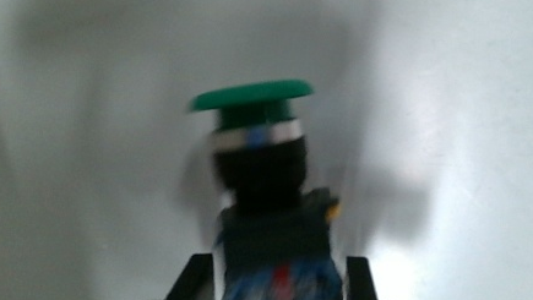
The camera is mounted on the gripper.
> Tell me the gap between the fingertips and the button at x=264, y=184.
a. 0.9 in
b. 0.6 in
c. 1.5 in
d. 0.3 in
c
